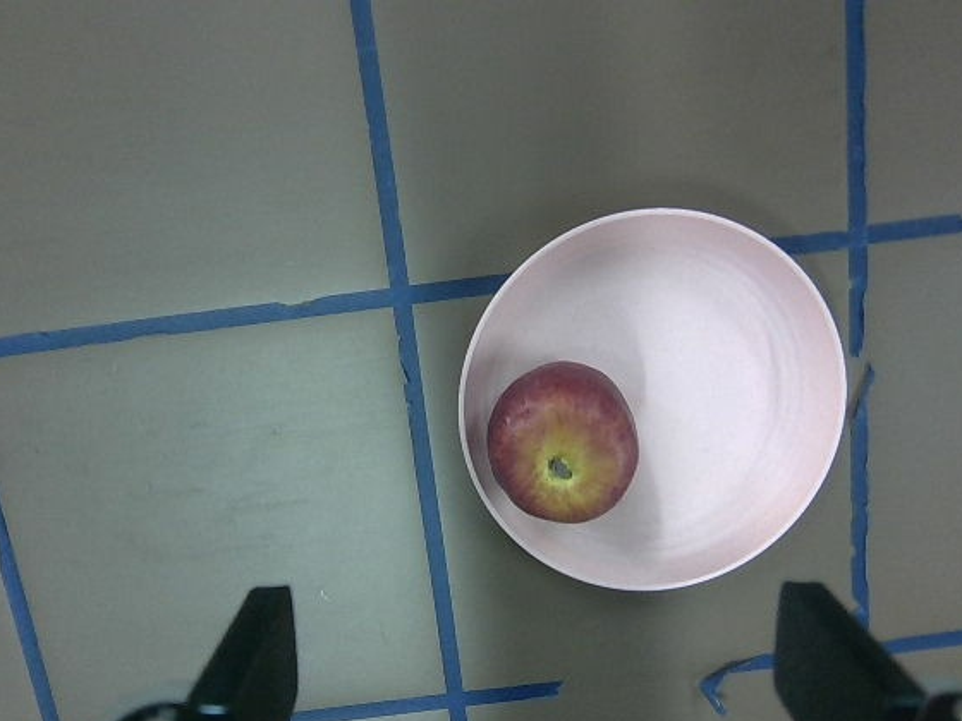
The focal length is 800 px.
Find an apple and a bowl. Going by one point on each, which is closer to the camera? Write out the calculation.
Apple: at (562, 433), depth ≈ 36.0 cm
Bowl: at (712, 330), depth ≈ 42.2 cm
Depths: 36.0 < 42.2
Answer: apple
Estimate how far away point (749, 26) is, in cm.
39.1
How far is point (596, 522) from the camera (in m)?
0.446
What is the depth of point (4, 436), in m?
0.432
